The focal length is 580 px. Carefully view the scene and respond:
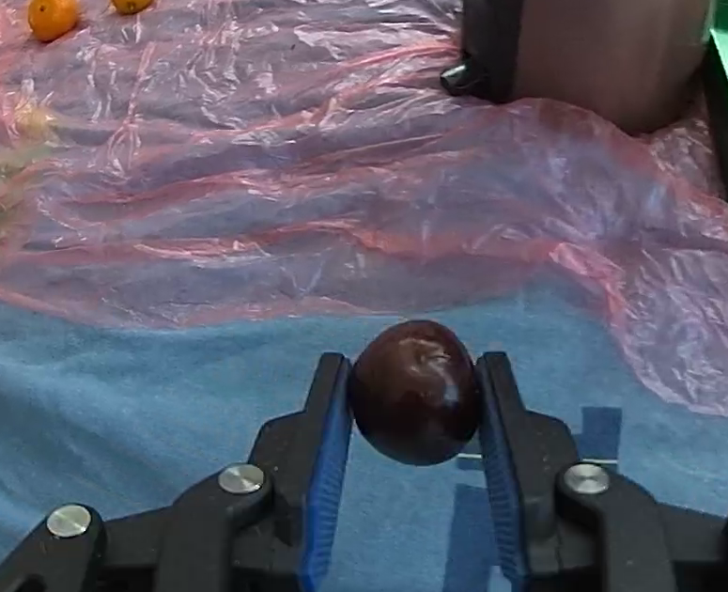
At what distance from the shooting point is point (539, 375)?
0.204m

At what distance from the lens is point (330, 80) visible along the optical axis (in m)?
0.301

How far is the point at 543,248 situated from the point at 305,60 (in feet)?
0.601

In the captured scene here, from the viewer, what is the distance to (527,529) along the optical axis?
74 millimetres

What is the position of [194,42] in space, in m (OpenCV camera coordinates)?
(-0.112, -0.159, 0.336)

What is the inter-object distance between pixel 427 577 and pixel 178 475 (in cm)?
9.5

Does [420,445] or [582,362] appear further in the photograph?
[582,362]

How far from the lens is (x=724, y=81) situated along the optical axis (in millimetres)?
242

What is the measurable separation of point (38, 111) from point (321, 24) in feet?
0.644

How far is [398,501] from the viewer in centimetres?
19.2

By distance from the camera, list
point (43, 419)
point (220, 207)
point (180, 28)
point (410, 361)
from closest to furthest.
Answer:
point (410, 361) → point (43, 419) → point (220, 207) → point (180, 28)

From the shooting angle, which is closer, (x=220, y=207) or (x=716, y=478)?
(x=716, y=478)

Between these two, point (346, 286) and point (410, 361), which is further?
point (346, 286)

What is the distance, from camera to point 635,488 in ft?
0.246

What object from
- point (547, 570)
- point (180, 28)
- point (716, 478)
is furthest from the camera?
point (180, 28)

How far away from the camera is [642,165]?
0.236m

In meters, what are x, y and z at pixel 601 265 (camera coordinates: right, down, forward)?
(0.094, -0.011, 0.215)

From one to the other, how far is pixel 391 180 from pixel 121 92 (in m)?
0.191

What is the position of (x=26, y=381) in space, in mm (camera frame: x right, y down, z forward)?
(-148, 41, 221)

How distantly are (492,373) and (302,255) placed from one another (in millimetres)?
151

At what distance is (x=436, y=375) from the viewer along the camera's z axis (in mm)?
105

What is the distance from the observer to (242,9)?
34.7cm

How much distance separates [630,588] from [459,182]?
20.6 centimetres
